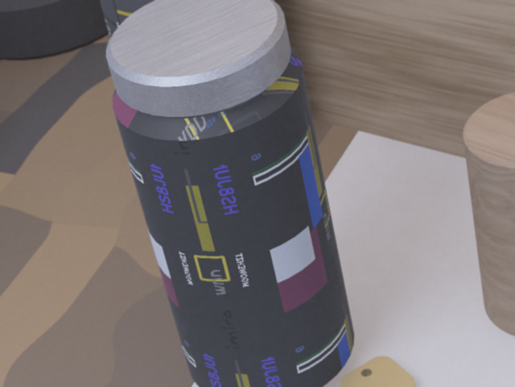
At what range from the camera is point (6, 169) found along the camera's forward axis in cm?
67.7

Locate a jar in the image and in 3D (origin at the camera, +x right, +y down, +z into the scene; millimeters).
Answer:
[232, 190], at (-8, -1, 463)

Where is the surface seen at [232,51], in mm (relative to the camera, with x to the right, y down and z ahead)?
(-7, -43, 449)

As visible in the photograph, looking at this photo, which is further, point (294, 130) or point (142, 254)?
point (142, 254)

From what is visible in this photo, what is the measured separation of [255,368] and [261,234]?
0.187 ft

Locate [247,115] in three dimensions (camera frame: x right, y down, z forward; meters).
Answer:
(-0.003, -0.023, 0.452)

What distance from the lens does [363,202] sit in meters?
0.610

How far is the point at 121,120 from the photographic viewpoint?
46.6 cm

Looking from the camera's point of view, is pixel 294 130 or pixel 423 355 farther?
pixel 423 355

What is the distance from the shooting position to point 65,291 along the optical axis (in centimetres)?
59.9

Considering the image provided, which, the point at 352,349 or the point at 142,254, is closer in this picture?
the point at 352,349

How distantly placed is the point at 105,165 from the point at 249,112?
22.3cm

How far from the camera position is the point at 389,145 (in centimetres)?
63.9

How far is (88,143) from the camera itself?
2.239 ft

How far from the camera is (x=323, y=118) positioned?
660 millimetres

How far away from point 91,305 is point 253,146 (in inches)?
6.26

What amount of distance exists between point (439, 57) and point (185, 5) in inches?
6.02

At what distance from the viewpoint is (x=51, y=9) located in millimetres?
732
